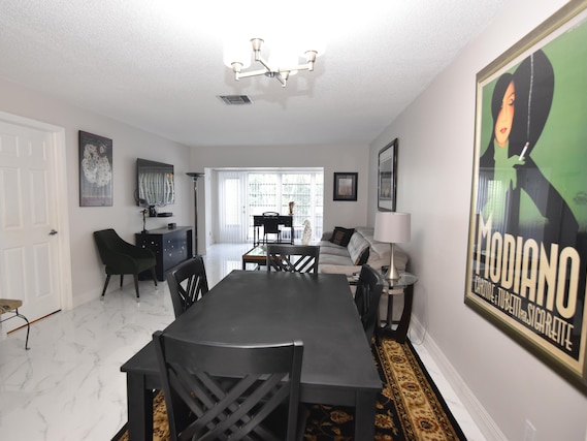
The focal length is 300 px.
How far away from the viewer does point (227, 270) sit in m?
5.54

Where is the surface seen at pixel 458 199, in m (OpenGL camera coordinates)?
(1.16, 0.14, -2.15)

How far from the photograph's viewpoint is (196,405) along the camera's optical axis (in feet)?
3.30

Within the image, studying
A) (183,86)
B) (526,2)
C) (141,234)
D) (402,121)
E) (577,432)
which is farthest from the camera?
(141,234)

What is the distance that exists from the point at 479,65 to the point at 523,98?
0.64 m

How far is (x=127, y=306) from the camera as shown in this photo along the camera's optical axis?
365 centimetres

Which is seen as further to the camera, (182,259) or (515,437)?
(182,259)

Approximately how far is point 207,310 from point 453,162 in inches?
77.6

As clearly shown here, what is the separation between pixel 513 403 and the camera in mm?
1510

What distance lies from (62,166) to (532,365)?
4.37 meters

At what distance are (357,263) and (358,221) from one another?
293 cm

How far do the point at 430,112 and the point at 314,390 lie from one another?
2.59 meters

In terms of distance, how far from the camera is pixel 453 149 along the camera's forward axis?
7.35 ft

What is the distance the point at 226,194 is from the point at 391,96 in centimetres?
611

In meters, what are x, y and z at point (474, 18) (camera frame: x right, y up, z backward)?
(1.04, 1.17, -1.76)

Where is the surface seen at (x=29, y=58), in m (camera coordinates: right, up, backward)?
(-2.05, 1.25, -2.31)

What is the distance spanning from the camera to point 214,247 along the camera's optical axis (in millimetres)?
7967

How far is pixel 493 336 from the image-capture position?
5.53 feet

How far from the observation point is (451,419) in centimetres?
183

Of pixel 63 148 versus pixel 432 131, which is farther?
pixel 63 148

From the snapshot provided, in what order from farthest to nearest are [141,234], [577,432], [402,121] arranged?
[141,234]
[402,121]
[577,432]

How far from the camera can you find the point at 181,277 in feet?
6.12

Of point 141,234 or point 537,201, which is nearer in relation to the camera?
point 537,201
